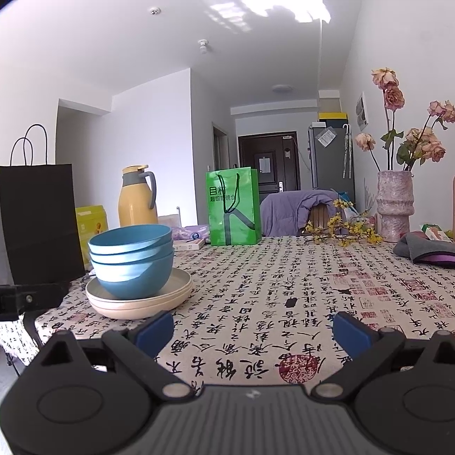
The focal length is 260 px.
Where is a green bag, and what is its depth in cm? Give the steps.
Position in the image: (232, 190)
Endpoints: (207, 208), (259, 205)
Size in the image = √((259 - 207)² + (208 - 205)²) = 52 px
Physical size ≈ 18.7 cm
Depth = focal length × physical size / size in the image = 260 × 18.7 / 52 = 93.5 cm
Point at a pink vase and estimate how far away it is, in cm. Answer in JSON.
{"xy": [394, 198], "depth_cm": 74.7}
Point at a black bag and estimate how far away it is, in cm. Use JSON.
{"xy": [34, 242], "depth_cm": 46.9}
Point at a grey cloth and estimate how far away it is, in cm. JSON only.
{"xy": [285, 212], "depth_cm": 153.8}
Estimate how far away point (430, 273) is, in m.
0.470
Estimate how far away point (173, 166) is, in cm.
308.2
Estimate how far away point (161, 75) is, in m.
2.796
